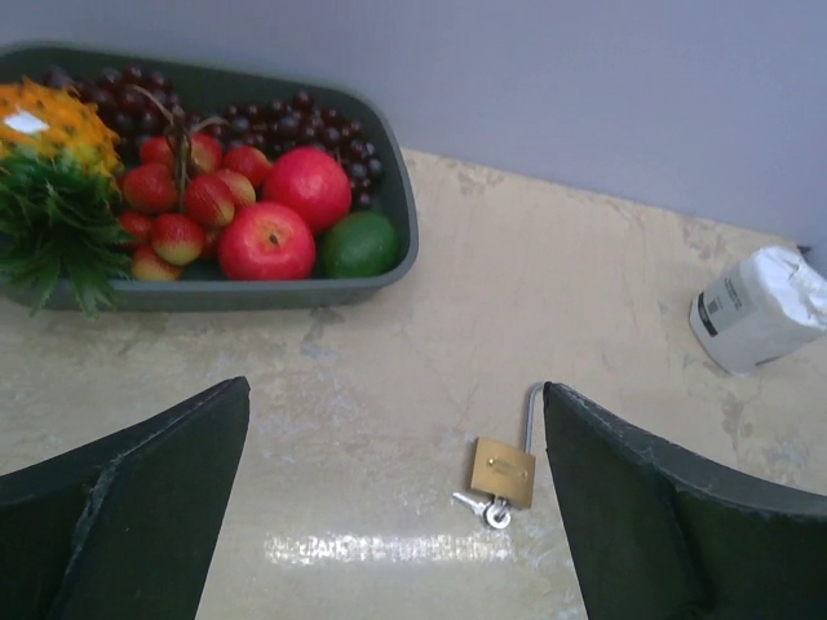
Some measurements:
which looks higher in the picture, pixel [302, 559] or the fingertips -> the fingertips
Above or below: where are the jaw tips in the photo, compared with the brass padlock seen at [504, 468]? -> above
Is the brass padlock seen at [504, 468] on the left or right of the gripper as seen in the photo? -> right
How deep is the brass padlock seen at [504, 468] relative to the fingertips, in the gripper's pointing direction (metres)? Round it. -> 0.10 meters
